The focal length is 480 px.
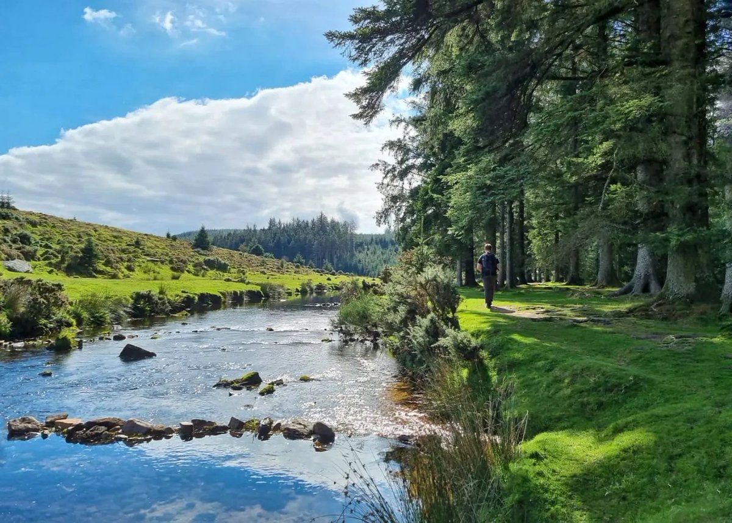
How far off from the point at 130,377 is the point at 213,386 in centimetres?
299

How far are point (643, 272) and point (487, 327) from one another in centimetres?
878

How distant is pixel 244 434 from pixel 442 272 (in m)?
8.20

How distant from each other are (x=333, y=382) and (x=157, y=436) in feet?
18.0

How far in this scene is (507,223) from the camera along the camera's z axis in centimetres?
2641

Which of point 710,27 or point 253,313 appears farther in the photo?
point 253,313

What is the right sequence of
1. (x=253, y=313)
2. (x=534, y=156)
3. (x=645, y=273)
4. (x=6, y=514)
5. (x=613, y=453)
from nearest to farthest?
1. (x=613, y=453)
2. (x=6, y=514)
3. (x=534, y=156)
4. (x=645, y=273)
5. (x=253, y=313)

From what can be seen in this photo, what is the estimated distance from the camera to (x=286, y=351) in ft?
65.7

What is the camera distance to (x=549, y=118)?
12.7m

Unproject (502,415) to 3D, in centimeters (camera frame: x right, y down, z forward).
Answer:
(188, 212, 663)

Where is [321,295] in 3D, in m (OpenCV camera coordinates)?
(-6.32, 4.77, 67.81)

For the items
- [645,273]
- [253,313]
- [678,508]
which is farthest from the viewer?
[253,313]

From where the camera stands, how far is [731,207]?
9797 mm

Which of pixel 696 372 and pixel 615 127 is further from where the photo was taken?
pixel 615 127

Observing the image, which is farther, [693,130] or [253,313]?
[253,313]

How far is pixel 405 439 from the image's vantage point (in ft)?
29.2

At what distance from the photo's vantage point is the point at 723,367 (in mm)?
7199

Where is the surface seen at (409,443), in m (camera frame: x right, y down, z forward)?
(0.79, 3.32, 8.77)

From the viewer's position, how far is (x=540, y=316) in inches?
568

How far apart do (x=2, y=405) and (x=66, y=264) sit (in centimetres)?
4004

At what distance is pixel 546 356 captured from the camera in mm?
9070

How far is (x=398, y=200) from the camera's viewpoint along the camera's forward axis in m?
35.7

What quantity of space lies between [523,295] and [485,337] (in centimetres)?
1277
